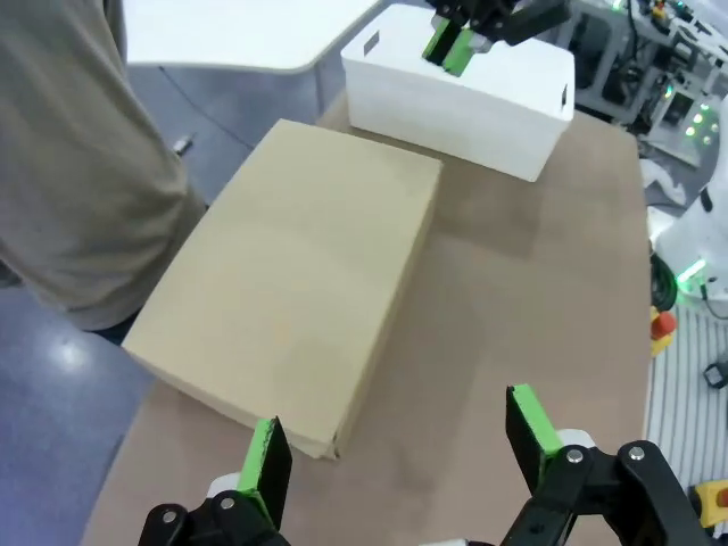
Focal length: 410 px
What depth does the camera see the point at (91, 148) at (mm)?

approximately 352 mm

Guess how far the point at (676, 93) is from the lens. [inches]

approximately 78.7 in

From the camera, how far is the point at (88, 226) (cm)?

approximately 40.0 cm

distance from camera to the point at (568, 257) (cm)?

approximately 56.3 cm

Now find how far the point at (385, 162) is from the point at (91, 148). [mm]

approximately 339 mm

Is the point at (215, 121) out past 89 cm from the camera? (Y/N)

Y

